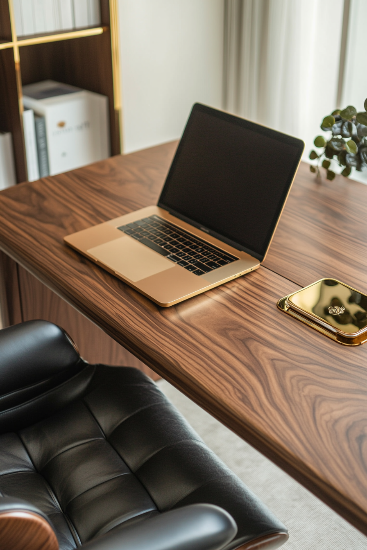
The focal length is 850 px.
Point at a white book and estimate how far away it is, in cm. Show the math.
Position in the image: (70, 123)
Opposite edges: (44, 81), (94, 161)
Apparent size = √((94 - 44)² + (161 - 81)²) = 94 px
Real size ≈ 27.2 cm
Depth = focal length × real size / apparent size = 850 × 27.2 / 94 = 246.0 cm
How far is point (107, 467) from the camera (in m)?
1.395
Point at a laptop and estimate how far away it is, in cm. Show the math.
Position in the image: (201, 210)
Opposite edges: (122, 280), (285, 134)
Apparent size = √((285 - 122)² + (280 - 134)²) = 219 px
Real size ≈ 39.7 cm
Depth = focal length × real size / apparent size = 850 × 39.7 / 219 = 154.1 cm
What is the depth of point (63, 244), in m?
1.582
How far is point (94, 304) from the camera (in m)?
1.420
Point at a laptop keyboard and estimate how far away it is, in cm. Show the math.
Position in the image: (177, 245)
Opposite edges: (121, 225), (230, 263)
Apparent size = √((230 - 121)² + (263 - 225)²) = 115 px
Real size ≈ 21.0 cm
Depth = focal length × real size / apparent size = 850 × 21.0 / 115 = 155.2 cm
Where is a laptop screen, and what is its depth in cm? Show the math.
Position in the image: (231, 178)
Opposite edges: (198, 103), (263, 257)
Apparent size = √((263 - 198)² + (257 - 103)²) = 167 px
Real size ≈ 30.6 cm
Depth = focal length × real size / apparent size = 850 × 30.6 / 167 = 155.7 cm
